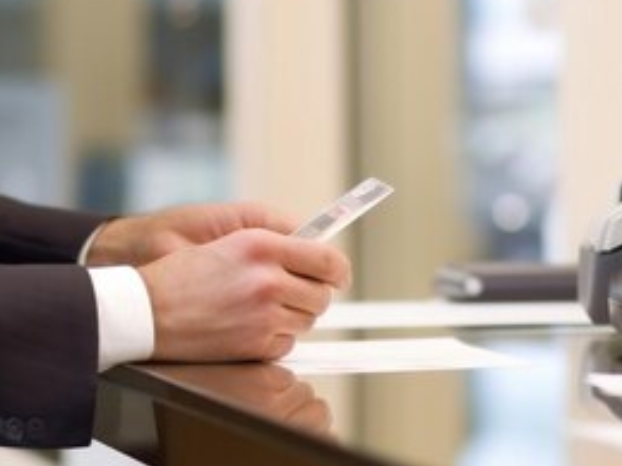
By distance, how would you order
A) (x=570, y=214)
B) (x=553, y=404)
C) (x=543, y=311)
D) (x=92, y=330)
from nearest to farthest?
1. (x=553, y=404)
2. (x=92, y=330)
3. (x=543, y=311)
4. (x=570, y=214)

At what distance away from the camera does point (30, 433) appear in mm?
1315

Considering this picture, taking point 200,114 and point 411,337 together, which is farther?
point 200,114

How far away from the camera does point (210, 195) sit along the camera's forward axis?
5.34m

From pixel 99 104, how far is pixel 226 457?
4359 millimetres

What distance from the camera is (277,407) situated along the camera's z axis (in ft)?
3.53

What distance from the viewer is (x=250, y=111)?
4.92m

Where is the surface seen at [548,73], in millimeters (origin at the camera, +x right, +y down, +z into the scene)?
(528, -355, 4232)

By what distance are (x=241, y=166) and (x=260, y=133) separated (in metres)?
0.12

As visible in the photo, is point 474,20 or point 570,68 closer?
point 570,68

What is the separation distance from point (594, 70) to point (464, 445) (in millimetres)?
2559

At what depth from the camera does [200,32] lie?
17.5 ft

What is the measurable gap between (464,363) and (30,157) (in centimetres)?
399

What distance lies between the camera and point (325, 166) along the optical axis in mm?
4917

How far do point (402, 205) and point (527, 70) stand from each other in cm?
72

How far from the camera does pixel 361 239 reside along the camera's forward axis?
511cm

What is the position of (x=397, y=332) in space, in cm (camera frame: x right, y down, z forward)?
(8, 9, 174)

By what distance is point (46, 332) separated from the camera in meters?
1.32

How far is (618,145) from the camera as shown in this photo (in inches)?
131

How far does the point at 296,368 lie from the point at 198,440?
23 cm

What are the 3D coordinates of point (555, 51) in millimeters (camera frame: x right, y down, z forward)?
(523, -387, 4068)

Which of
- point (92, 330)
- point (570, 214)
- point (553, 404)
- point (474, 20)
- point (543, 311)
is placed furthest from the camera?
point (474, 20)

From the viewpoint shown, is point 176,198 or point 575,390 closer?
point 575,390
